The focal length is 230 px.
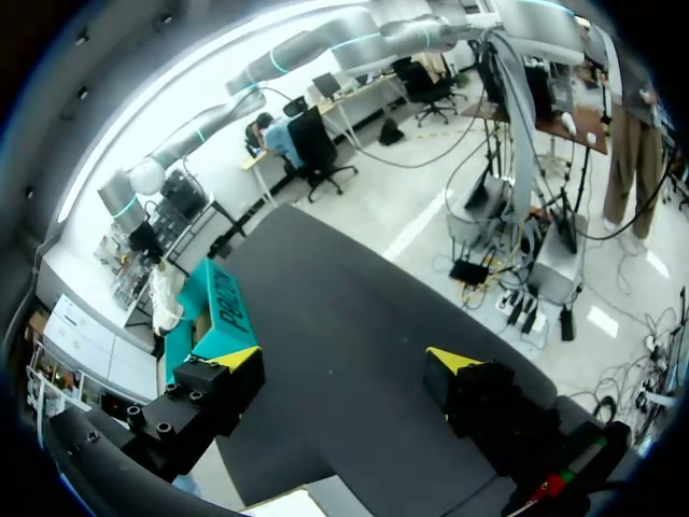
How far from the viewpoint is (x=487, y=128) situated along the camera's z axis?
2.940 ft

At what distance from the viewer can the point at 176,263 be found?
2761mm

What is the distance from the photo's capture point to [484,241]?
3.392 ft

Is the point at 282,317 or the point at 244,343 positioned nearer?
the point at 244,343

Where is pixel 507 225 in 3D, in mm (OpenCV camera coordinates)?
(863, -205, 974)

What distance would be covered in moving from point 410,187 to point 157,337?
3927mm

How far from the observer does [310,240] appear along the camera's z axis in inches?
29.37

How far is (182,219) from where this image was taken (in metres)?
2.237

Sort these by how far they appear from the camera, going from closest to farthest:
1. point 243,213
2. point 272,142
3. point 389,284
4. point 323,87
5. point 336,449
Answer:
1. point 336,449
2. point 389,284
3. point 272,142
4. point 323,87
5. point 243,213

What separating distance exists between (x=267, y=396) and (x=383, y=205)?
1.763m

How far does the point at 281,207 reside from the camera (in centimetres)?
103.1

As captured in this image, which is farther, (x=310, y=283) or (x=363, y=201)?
(x=363, y=201)

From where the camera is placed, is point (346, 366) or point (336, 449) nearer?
point (336, 449)

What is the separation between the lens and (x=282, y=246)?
811 millimetres

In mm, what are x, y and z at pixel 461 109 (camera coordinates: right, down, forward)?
(1709, -2281, 2450)

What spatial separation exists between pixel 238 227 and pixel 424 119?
3128 mm

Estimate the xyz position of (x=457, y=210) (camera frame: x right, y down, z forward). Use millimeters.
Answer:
(580, -278, 1057)

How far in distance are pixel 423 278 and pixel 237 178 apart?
2798mm

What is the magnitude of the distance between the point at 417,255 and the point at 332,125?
2849mm

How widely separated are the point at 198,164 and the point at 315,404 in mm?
3153

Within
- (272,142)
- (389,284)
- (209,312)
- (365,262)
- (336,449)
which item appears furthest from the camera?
(272,142)

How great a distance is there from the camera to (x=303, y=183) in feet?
10.080

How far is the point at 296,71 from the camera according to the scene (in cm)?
240.5
